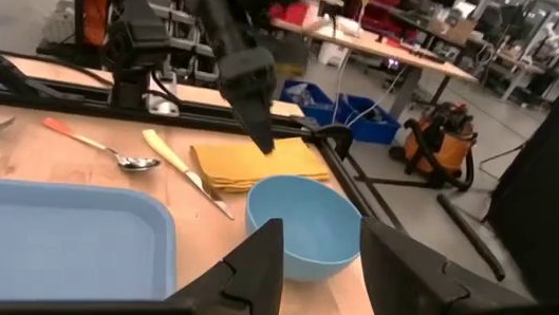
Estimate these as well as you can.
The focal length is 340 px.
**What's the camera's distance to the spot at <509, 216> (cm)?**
Approx. 215.7 cm.

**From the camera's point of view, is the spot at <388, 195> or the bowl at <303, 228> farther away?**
The spot at <388, 195>.

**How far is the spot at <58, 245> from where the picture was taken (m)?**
Approx. 0.352 m.

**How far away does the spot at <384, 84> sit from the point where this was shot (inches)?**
Approx. 156.0 in.

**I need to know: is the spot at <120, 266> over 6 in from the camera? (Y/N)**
Y.

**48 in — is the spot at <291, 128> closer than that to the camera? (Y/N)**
Y.

